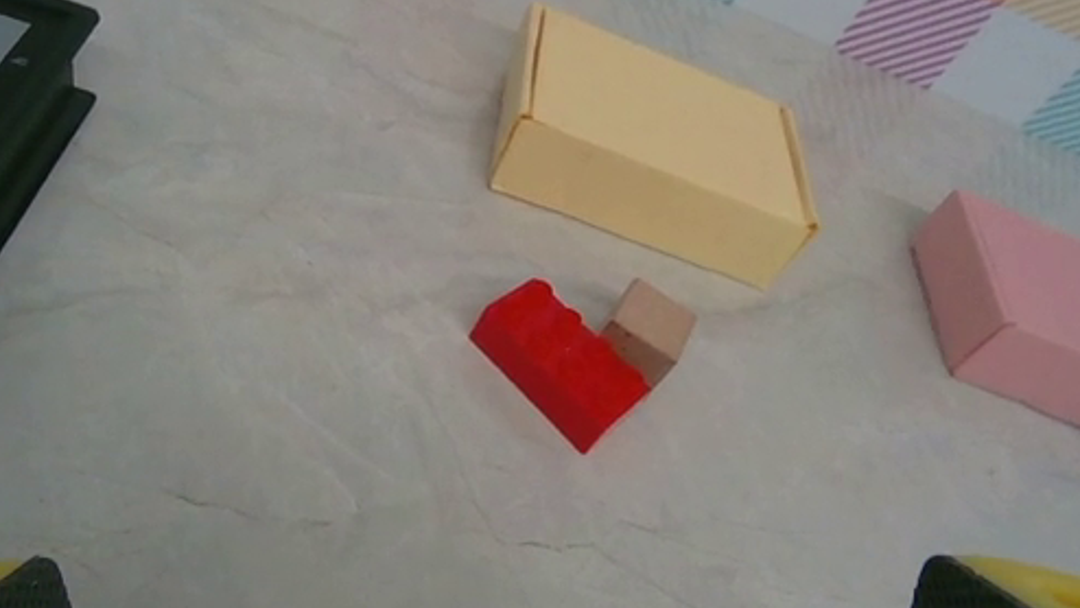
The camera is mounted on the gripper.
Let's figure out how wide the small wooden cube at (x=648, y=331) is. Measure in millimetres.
Best guess: 30 mm.
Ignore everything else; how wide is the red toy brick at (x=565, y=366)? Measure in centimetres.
Looks like 3.4 cm.
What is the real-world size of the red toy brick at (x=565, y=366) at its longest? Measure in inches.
I make the red toy brick at (x=565, y=366) about 2.4 in.
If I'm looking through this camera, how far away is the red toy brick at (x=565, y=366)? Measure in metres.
Close to 0.315 m.
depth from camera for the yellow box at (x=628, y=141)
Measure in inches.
15.3 in.
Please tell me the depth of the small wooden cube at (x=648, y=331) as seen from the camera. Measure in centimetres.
Its depth is about 32.8 cm.
